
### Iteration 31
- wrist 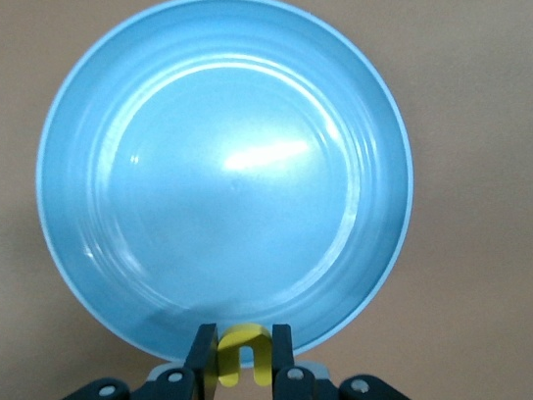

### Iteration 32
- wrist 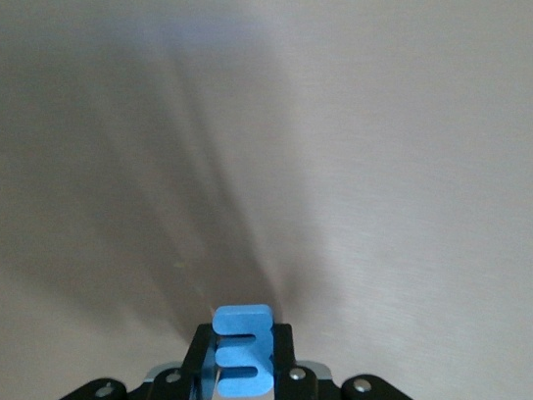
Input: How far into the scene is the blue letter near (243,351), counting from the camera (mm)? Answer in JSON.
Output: {"estimate_mm": 145}
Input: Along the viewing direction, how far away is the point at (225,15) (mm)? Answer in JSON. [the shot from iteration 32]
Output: {"estimate_mm": 152}
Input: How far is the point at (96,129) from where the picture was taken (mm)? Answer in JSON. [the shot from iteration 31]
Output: {"estimate_mm": 203}
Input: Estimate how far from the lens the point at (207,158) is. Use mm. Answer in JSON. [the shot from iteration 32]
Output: {"estimate_mm": 158}
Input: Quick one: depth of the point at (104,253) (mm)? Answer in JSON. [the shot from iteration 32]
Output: {"estimate_mm": 160}
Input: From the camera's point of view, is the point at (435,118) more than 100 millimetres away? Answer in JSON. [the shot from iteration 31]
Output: {"estimate": true}
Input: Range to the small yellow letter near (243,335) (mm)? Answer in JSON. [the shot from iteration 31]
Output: {"estimate_mm": 151}
